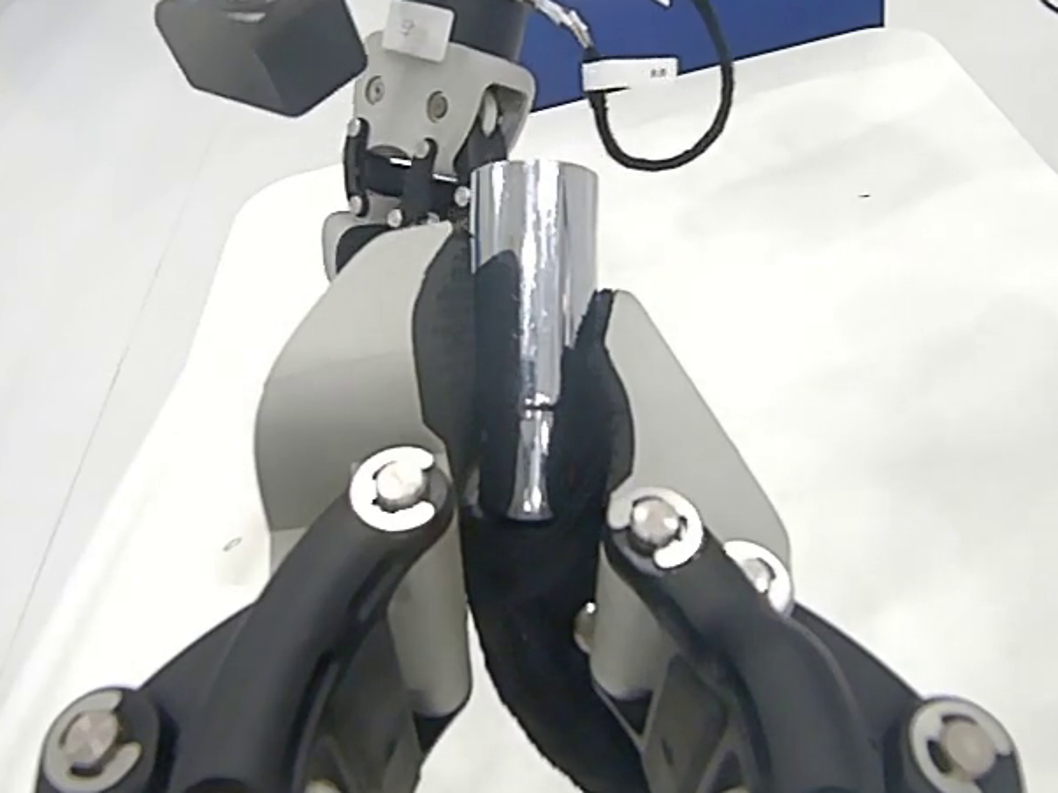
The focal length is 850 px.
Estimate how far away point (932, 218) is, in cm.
51.5
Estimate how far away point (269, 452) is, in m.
0.101
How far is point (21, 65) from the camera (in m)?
2.997
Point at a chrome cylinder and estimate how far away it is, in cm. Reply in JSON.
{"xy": [529, 213], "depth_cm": 12.6}
